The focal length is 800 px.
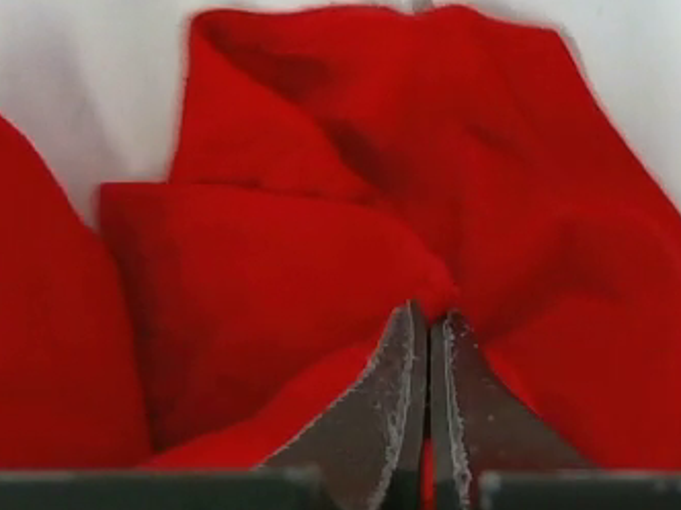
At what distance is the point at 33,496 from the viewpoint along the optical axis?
36mm

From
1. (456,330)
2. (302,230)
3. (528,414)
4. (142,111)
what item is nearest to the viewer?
(528,414)

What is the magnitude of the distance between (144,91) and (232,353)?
9.2cm

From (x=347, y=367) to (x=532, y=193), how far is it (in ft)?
0.229

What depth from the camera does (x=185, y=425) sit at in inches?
9.86

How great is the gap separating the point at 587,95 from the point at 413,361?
0.404ft

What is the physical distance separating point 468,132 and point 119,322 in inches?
4.61

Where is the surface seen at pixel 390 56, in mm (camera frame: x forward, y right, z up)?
(224, 14, 56)

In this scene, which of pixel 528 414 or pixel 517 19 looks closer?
pixel 528 414

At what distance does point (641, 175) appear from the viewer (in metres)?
0.204

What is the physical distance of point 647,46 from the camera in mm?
203

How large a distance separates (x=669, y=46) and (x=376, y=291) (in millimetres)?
104

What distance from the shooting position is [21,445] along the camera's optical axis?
0.700 ft

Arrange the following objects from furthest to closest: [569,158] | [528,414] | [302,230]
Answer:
[302,230], [569,158], [528,414]

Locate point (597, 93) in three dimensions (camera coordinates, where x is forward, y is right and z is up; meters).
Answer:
(0.209, 0.070, 0.044)

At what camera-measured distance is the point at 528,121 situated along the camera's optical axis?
0.700 feet

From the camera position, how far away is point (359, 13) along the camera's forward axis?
0.757 feet

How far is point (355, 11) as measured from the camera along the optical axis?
9.13 inches

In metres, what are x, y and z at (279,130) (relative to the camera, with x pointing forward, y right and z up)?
(0.235, -0.017, 0.036)

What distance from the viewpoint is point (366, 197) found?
0.227 meters

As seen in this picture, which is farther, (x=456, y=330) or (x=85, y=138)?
(x=85, y=138)

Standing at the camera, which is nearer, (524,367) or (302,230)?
(524,367)

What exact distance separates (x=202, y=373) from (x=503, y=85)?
0.404ft
